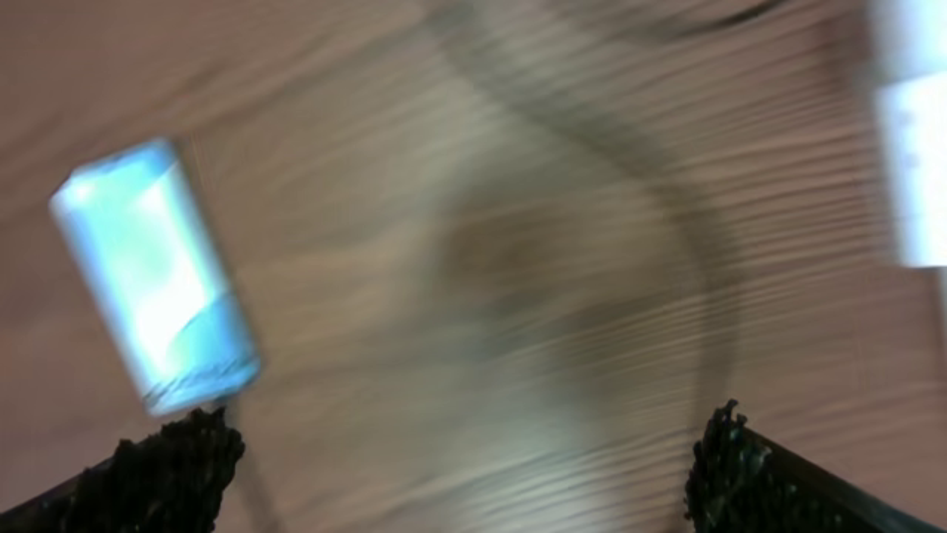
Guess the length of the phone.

16.5cm

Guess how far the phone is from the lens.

29.4cm

